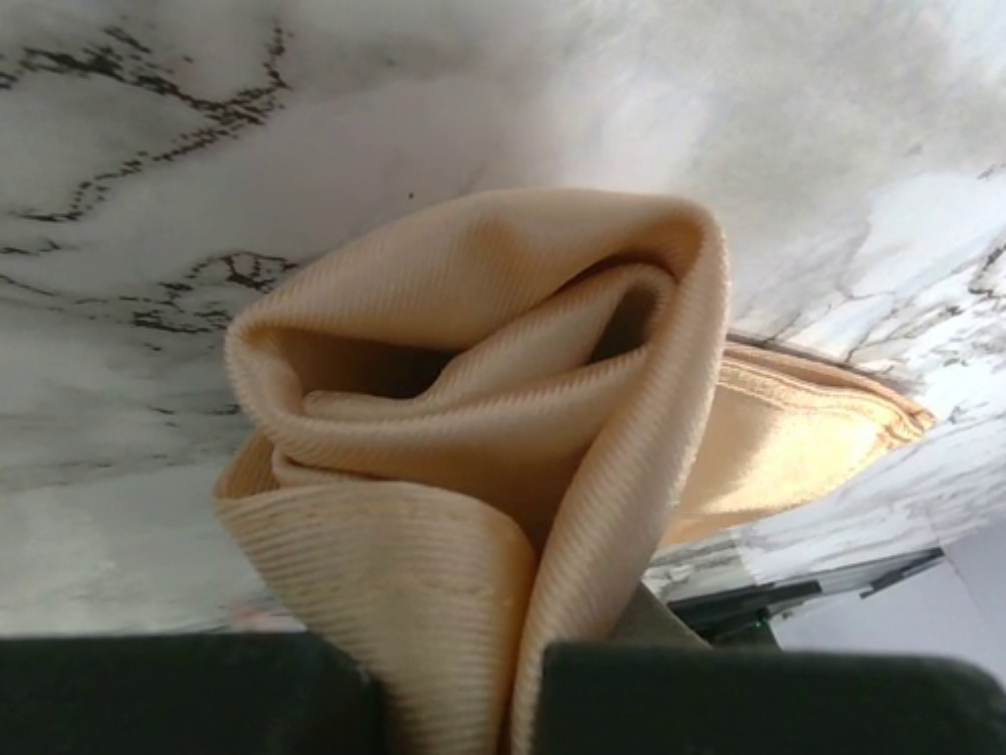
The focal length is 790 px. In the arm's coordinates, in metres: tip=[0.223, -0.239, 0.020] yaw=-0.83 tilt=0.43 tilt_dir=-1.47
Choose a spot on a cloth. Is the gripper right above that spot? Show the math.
Cloth: pixel (483, 391)
Going straight down, the gripper lands at: (512, 457)
Offset right in the picture ≈ -0.005 m
Offset up in the picture ≈ 0.070 m
Picture right, in the arm's axes = (cos(yaw), sin(yaw)) = (cos(-0.83), sin(-0.83)) = (0.675, -0.738)
Picture up, in the arm's axes = (-sin(yaw), cos(yaw)) = (0.738, 0.675)
Move = offset right · picture right + offset up · picture up = -0.005 · (0.675, -0.738) + 0.070 · (0.738, 0.675) = (0.048, 0.051) m
New position = tip + move = (0.223, -0.239) + (0.048, 0.051) = (0.271, -0.188) m
Distance to move = √(0.048² + 0.051²) = 0.070 m
Lined up (within 0.02 m)? 0.070 ≥ 0.02, so no
